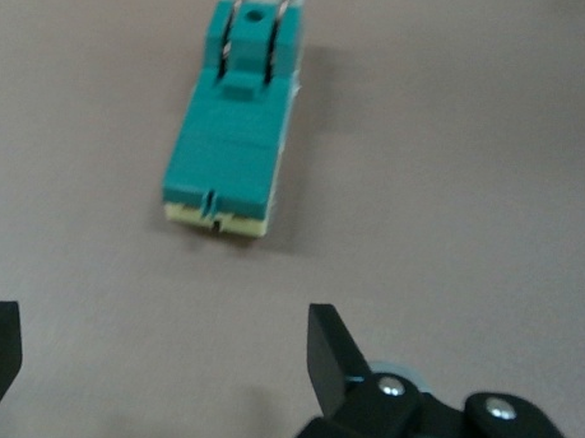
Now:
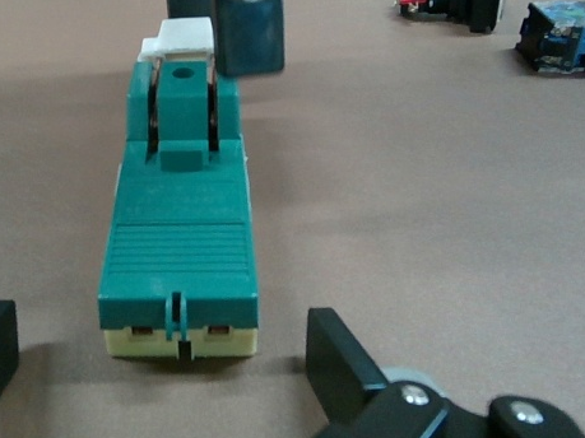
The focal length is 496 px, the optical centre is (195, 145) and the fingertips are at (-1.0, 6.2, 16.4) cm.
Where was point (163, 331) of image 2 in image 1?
[200, 212]
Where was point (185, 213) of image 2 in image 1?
[231, 134]
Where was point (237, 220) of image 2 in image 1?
[268, 145]
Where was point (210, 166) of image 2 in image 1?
[260, 98]
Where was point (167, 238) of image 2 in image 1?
[215, 151]
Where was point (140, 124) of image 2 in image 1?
[214, 55]
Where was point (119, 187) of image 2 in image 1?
[190, 105]
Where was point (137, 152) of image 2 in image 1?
[208, 78]
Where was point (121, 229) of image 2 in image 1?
[185, 139]
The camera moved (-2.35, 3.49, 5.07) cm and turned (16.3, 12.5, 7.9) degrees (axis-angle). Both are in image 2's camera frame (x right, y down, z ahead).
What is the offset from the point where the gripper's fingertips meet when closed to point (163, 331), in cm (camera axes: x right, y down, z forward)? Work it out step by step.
In image 1: (200, 212)
Lens distortion: small
Without the rotation = (200, 212) rotated by (-16.3, -12.5, -7.9) degrees = (106, 375)
Disparity in x = 106 - 163 = -57 px
Pixels from centre = 106 - 195 = -89 px
Depth = (focal length * move right - pixels from centre * move ahead) / disparity = (496 * (-2.35) - (-89) * 5.07) / (-57) = (-1165.6 - (-451.23)) / (-57) = -714.37 / (-57) = 12.5 cm
Right of the camera = (x - centre x) * depth / focal length = (163 - 195) * 12.5 / 496 = -0.8 cm
Down from the camera = (y - centre y) * depth / focal length = (331 - 145) * 12.5 / 496 = 4.7 cm
Offset = (right, down, depth) - fingertips = (-0.8, 4.7, 12.5) - (-1.0, 6.2, 16.4) = (0.2, -1.5, -3.9) cm
Would the fingertips close on that exact spot? maybe
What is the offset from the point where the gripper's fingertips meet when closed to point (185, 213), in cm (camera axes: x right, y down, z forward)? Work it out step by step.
In image 1: (231, 134)
Lens distortion: small
Without the rotation = (231, 134) rotated by (-16.3, -12.5, -7.9) degrees = (129, 281)
Disparity in y = 281 - 213 = 68 px
Pixels from centre = 281 - 145 = 136 px
Depth = (focal length * move down - pixels from centre * move ahead) / disparity = (496 * 3.49 - 136 * 5.07) / 68 = (1731.04 - 689.52) / 68 = 1041.52 / 68 = 15.3 cm
Right of the camera = (x - centre x) * depth / focal length = (185 - 195) * 15.3 / 496 = -0.3 cm
Down from the camera = (y - centre y) * depth / focal length = (213 - 145) * 15.3 / 496 = 2.1 cm
Offset = (right, down, depth) - fingertips = (-0.3, 2.1, 15.3) - (-1.0, 6.2, 16.4) = (0.7, -4.1, -1.1) cm
Would the fingertips close on that exact spot? no
